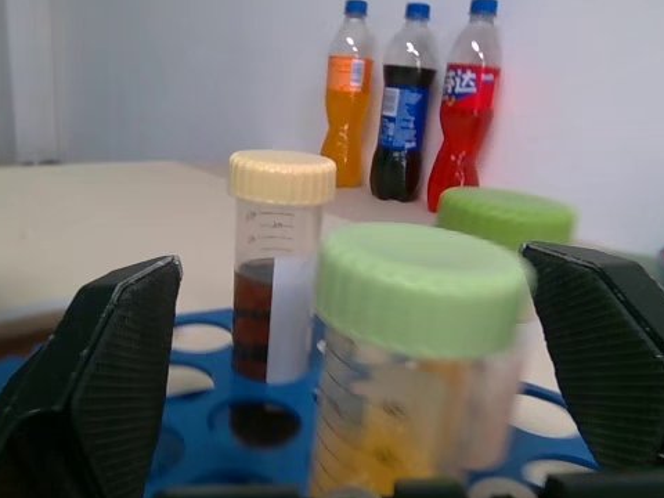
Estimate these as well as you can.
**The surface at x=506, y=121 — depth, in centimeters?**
64.1 centimeters

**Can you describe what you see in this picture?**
My gripper's dark, ridged fingers are around a blue rack with holes holding screw-capped plastic tubes, while three soda bottles stand in the background by a pale wall.

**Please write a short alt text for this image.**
A robot gripper reaches toward capped plastic tubes in a blue rack, with three soft drink bottles behind.

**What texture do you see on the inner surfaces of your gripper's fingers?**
They are covered in fine parallel ridges.

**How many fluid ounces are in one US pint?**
There are 16 US fluid ounces in one US pint.

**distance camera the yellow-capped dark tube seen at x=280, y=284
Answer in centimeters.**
17.5 centimeters

